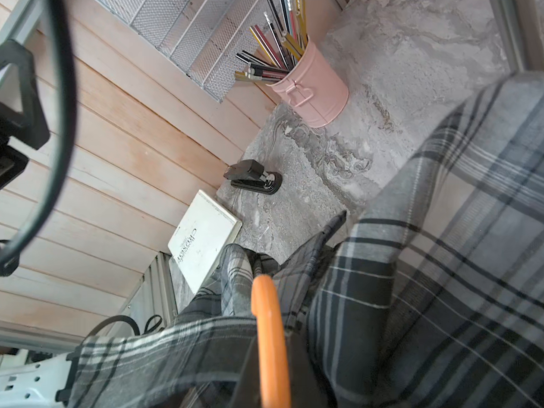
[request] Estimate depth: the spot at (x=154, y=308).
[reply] About 663 millimetres
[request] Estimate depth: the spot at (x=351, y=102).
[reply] About 477 millimetres
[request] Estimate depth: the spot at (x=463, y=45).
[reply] About 365 millimetres
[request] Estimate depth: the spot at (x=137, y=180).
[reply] About 673 millimetres
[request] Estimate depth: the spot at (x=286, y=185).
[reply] About 514 millimetres
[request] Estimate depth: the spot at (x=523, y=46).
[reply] About 205 millimetres
